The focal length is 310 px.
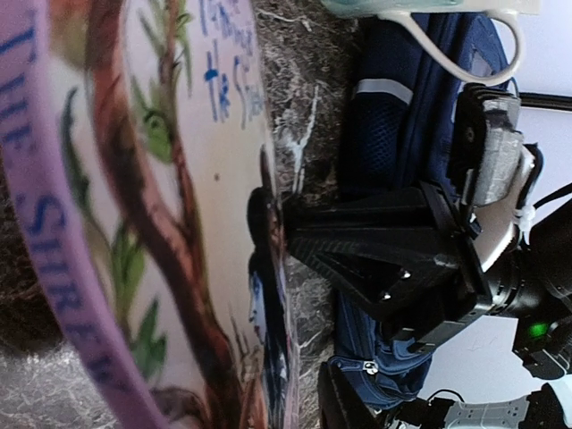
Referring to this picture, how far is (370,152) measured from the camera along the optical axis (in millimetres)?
188

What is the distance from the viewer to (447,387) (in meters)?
0.668

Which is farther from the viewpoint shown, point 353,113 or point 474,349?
point 474,349

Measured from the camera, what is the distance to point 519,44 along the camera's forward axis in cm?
12.0

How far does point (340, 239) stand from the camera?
0.155 m

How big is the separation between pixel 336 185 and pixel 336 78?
0.075 m

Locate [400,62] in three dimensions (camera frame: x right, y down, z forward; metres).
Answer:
(0.081, -0.102, 0.175)

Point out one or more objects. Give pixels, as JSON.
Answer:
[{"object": "book", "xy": [179, 223]}]

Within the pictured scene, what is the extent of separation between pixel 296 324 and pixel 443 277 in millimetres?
103

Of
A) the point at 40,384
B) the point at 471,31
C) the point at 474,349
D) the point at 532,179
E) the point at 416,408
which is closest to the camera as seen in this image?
the point at 40,384

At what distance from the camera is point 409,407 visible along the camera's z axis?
1.711 feet

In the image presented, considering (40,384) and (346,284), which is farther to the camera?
(346,284)

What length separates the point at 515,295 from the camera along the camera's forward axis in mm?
158

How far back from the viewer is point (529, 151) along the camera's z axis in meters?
0.102

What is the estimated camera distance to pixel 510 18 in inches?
4.46

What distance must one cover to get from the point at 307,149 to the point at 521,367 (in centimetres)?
82.1

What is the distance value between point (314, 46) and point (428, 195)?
4.57 inches

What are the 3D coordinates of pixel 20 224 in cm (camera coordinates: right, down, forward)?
(-8.3, 0.3, 7.4)
